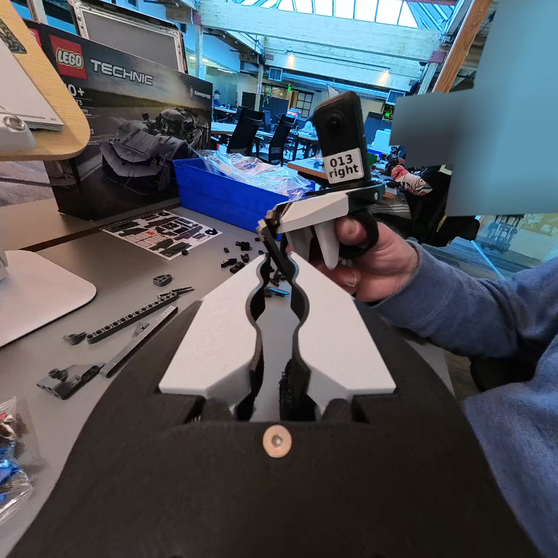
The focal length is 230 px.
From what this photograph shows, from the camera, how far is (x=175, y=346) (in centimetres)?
7.5

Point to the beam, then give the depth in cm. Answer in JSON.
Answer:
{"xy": [274, 246], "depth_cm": 13.8}

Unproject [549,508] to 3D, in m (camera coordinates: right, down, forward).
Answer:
(0.172, 0.146, 0.149)

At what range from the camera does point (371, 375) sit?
0.218ft

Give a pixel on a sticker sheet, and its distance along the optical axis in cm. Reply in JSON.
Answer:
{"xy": [163, 234], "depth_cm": 44.8}

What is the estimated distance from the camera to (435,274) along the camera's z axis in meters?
0.266

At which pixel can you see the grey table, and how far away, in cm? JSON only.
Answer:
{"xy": [121, 271], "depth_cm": 33.6}

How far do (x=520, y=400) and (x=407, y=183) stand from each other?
1.970 meters

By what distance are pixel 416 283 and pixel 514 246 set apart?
14.533 ft

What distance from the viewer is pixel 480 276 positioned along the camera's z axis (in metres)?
2.514

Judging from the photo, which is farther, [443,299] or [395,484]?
[443,299]

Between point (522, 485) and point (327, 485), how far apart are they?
0.760 feet

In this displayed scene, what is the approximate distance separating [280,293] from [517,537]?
319 millimetres

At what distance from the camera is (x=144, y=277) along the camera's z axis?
33.6 cm

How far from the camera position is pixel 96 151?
15.61 inches

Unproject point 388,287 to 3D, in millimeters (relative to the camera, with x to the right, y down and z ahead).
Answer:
(120, 9, 256)

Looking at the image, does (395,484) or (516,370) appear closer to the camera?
(395,484)

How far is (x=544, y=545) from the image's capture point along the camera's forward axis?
0.470 feet

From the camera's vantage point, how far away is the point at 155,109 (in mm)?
470

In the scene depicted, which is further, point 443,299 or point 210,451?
point 443,299
